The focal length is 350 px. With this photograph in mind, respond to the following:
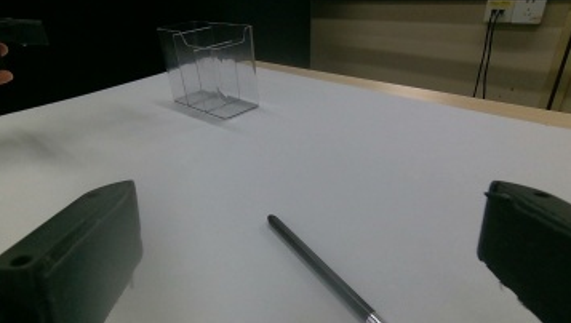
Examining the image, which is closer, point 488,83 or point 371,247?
point 371,247

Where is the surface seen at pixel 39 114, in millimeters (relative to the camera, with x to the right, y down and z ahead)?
(-370, -71, 509)

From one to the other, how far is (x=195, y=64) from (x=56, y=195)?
20.6cm

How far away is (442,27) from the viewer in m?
1.41

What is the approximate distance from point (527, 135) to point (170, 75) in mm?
423

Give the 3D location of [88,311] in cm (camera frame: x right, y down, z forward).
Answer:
(-3.7, 2.8, 6.4)

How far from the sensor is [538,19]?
47.38 inches

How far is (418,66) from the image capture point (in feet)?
5.04

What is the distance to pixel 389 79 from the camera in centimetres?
164.2

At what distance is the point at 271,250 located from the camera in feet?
0.74

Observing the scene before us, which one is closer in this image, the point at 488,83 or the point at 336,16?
the point at 488,83

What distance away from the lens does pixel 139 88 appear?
582 millimetres

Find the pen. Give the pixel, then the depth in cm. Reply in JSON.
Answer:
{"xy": [343, 290], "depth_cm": 19.0}

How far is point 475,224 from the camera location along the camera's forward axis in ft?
0.76

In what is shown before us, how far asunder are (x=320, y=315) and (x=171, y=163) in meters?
0.22

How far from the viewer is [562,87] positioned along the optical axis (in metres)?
1.26

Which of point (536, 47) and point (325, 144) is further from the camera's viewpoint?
point (536, 47)

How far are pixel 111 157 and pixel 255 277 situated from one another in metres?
0.24
